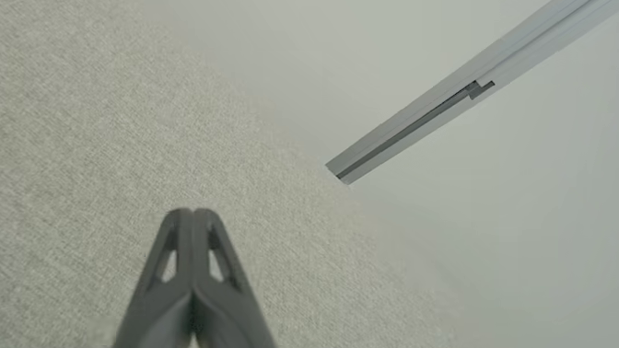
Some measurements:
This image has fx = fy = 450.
Between the spot at pixel (x=172, y=53) and the spot at pixel (x=91, y=44), which is at greater depth?
The spot at pixel (x=172, y=53)
Between the spot at pixel (x=47, y=74) and the spot at pixel (x=503, y=191), which is at greater depth?
The spot at pixel (x=503, y=191)
Between the spot at pixel (x=160, y=133) and the spot at pixel (x=155, y=315), which is at greater depth?
The spot at pixel (x=160, y=133)
Tell me the distance between the spot at pixel (x=155, y=315) and the spot at pixel (x=91, y=44).
Around 247 mm
From the camera, how far is the spot at pixel (x=543, y=87)?
Around 718 mm
Roughly how far is the spot at pixel (x=160, y=133) from the spot at pixel (x=503, y=191) in the actual scene?
Around 668 mm
